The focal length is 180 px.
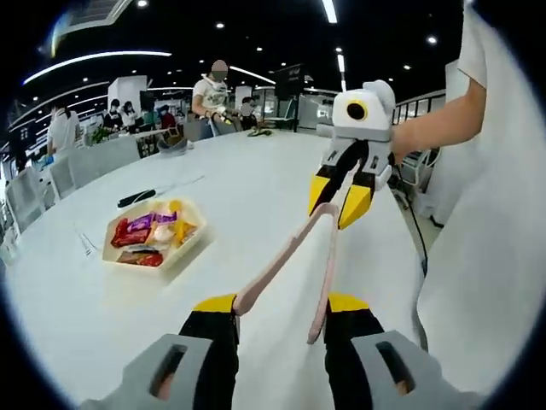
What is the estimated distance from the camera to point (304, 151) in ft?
3.138

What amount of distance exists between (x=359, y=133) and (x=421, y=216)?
2.803 meters

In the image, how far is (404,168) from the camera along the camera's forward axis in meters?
1.997

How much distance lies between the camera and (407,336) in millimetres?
143

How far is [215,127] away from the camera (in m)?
1.356

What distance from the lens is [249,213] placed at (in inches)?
14.82

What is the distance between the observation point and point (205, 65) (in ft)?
11.468

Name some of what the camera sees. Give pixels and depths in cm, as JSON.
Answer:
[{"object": "white table", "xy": [230, 196], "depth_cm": 43.2}]

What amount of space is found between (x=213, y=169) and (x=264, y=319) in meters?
0.542

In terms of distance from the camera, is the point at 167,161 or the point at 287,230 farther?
the point at 167,161

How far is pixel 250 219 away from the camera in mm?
357

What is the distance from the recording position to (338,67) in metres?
3.524

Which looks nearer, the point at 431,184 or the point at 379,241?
the point at 379,241

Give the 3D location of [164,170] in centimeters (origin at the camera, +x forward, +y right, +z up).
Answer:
(59.4, -44.0, 15.7)

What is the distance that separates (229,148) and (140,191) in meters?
0.585

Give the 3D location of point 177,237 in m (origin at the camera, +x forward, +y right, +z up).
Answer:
(0.260, -0.163, -0.043)

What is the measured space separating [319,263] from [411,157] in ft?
9.653

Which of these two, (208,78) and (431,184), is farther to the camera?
(431,184)
